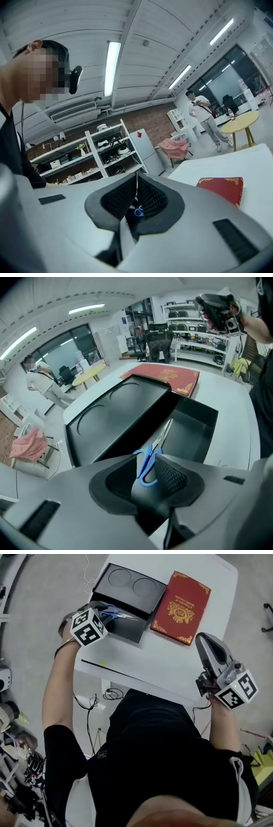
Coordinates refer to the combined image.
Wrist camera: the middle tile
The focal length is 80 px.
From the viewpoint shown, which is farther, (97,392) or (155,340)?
(155,340)

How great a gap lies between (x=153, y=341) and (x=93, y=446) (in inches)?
68.76

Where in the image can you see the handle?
(149, 465)

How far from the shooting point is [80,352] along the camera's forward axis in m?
2.789

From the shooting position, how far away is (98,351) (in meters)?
3.589

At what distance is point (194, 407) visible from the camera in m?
0.156

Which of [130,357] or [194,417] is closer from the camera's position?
[194,417]

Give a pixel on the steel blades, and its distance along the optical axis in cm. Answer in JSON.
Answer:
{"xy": [164, 433], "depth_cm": 18.5}

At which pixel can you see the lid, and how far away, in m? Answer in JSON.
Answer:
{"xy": [112, 413], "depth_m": 0.171}

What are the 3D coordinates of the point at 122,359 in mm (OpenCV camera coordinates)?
(-827, -2975, 3965)

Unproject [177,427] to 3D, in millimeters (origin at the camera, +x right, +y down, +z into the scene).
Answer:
(102, 35, 183)

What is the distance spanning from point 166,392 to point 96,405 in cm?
17.7

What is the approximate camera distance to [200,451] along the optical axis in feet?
0.401

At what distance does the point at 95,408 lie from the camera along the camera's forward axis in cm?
19.8

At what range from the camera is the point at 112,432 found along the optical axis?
0.142 metres

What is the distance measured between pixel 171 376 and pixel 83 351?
5005 mm

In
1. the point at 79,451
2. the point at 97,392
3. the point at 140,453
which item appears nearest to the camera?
the point at 79,451

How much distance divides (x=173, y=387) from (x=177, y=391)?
22 millimetres

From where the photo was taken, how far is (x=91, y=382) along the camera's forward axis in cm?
296.8

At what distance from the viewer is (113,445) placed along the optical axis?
0.130 meters
